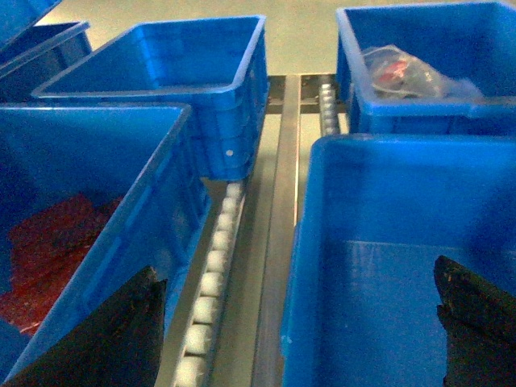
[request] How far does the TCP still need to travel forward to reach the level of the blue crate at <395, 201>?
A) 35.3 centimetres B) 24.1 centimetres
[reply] B) 24.1 centimetres
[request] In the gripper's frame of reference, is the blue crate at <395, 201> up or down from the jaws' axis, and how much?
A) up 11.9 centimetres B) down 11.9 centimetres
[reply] B) down 11.9 centimetres
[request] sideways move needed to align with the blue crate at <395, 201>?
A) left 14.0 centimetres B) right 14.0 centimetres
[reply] B) right 14.0 centimetres
